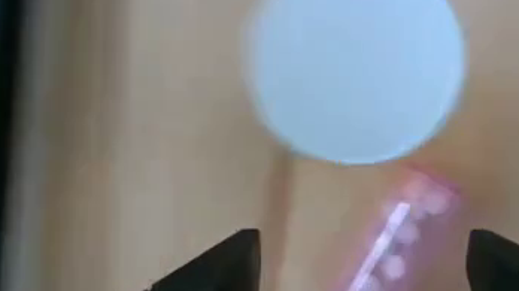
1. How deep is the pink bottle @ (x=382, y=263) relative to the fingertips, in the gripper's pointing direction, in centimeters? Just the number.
5.3
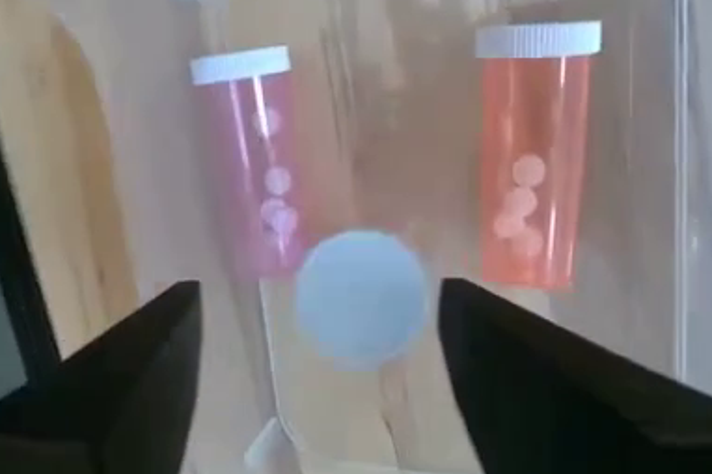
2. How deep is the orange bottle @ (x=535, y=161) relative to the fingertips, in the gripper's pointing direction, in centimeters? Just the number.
5.8
